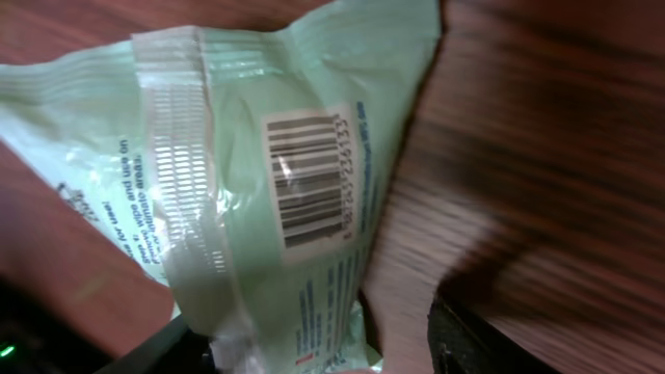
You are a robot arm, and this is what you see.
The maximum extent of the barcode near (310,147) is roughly 0.9in.
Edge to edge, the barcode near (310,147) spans 0.6in.
